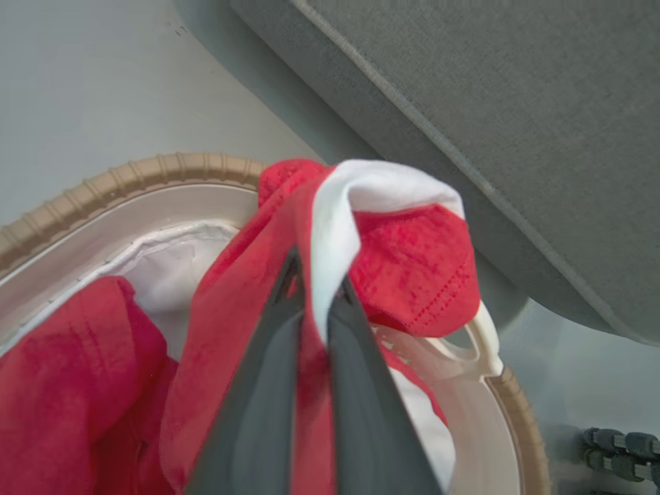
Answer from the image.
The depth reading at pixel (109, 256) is five inches.
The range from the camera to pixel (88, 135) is ten inches.
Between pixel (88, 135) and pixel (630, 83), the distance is fourteen inches.
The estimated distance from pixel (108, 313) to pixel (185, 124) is nine inches.
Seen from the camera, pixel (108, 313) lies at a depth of five inches.
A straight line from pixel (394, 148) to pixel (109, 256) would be nine inches long.
